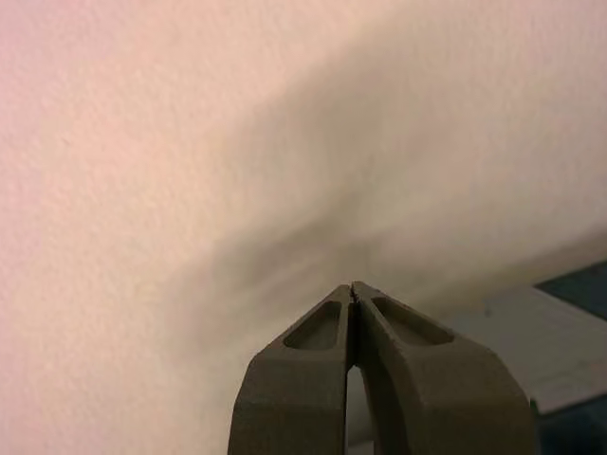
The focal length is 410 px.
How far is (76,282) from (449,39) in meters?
0.220

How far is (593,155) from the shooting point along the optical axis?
0.187 m

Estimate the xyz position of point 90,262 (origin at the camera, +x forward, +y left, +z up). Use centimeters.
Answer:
(21.3, 10.8, -1.8)

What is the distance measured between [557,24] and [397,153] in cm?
9.4

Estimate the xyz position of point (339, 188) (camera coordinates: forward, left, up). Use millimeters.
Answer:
(199, -18, 19)

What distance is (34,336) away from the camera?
8.62 inches

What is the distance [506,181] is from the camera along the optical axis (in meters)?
0.192

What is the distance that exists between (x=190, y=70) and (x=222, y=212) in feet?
0.230

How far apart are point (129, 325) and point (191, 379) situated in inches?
1.66

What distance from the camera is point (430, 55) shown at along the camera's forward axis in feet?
0.623

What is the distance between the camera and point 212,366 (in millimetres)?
212

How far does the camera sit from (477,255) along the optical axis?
0.642 ft

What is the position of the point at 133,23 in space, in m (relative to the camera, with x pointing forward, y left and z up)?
(0.200, 0.081, 0.098)

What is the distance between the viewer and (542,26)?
0.605ft

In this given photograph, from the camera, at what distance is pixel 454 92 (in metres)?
0.190

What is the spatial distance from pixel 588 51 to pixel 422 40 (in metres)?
0.077

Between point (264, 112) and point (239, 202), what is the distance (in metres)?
0.045

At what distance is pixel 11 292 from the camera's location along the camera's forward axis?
0.218m
